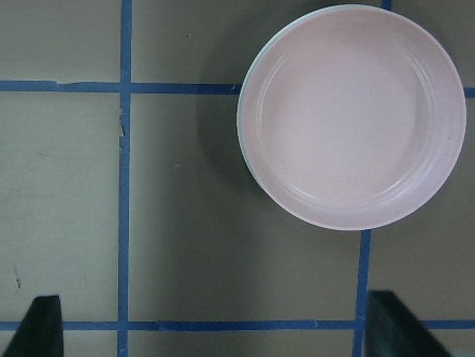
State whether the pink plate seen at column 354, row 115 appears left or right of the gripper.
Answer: That's right.
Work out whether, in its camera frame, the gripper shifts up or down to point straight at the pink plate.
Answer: Up.
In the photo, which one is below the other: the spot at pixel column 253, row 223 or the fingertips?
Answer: In the photo, the fingertips are below the spot at pixel column 253, row 223.
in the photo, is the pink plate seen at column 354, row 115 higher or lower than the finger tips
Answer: The pink plate seen at column 354, row 115 is higher in the photo.
